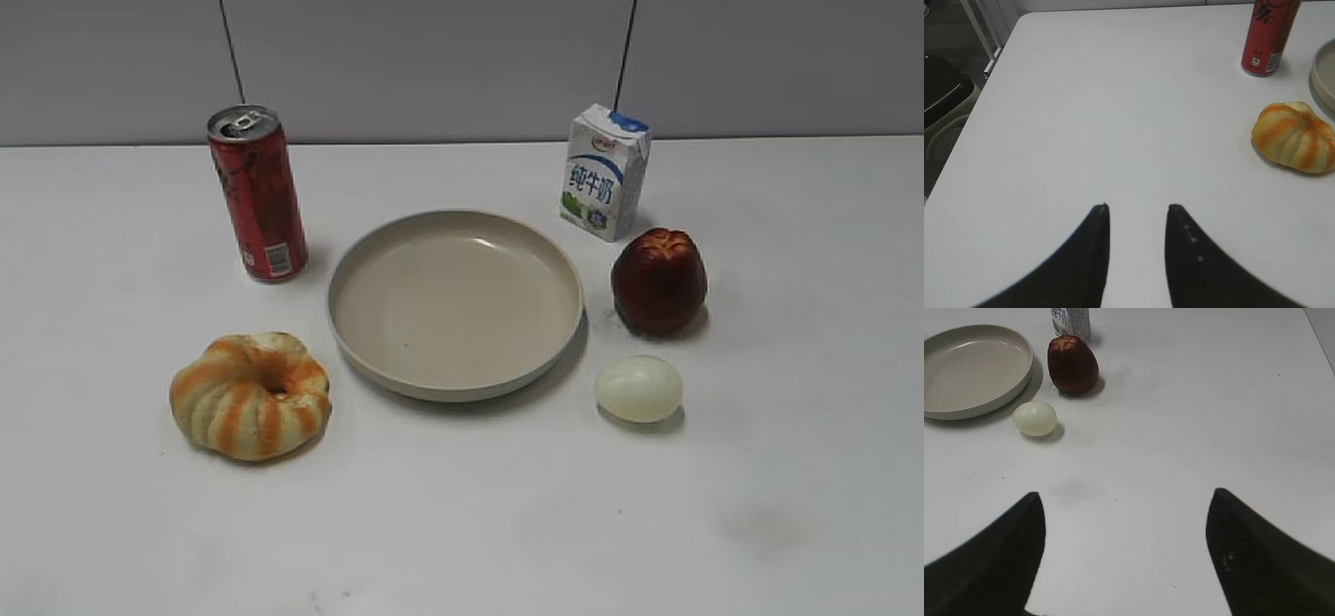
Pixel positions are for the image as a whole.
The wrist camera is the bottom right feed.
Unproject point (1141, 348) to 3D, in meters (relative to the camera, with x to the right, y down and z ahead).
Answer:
(0.018, -0.165, 0.514)

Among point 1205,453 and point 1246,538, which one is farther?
point 1205,453

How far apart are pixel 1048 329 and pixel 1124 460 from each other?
0.31m

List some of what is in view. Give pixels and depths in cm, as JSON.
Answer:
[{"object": "egg", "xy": [1034, 418], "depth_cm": 37.6}, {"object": "table", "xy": [1193, 423], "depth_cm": 41.5}, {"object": "milk carton", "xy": [1072, 321], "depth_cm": 48.6}, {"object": "red fruit", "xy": [1073, 363], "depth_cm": 40.8}, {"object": "plate", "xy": [969, 368], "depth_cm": 48.3}]

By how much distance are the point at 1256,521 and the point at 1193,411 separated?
34.7 cm

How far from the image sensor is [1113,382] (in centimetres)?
47.2

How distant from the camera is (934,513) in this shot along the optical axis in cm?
35.9

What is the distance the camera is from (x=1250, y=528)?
8.9cm

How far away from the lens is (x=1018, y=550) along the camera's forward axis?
9.5cm

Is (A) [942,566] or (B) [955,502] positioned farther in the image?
(B) [955,502]

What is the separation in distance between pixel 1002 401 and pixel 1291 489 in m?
0.38

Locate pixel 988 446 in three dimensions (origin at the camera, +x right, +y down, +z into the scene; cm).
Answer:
(-18.6, -0.5, 41.5)

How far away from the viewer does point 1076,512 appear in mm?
350

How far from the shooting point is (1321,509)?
0.34 meters

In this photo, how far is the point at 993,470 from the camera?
0.39 meters

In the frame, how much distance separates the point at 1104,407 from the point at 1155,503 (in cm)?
16.4

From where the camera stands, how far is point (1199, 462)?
14.91 inches

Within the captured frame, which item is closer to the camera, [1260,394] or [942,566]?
[942,566]
